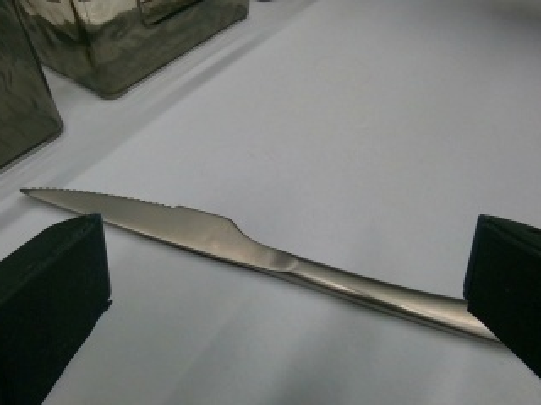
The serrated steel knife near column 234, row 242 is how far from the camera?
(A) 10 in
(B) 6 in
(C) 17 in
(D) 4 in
B
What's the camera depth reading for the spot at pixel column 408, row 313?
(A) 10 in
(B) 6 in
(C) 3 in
B
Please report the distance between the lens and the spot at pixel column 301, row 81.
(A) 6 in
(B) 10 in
B
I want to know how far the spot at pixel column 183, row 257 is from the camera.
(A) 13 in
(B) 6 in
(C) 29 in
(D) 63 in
B
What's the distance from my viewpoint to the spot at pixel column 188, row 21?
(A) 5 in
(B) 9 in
B
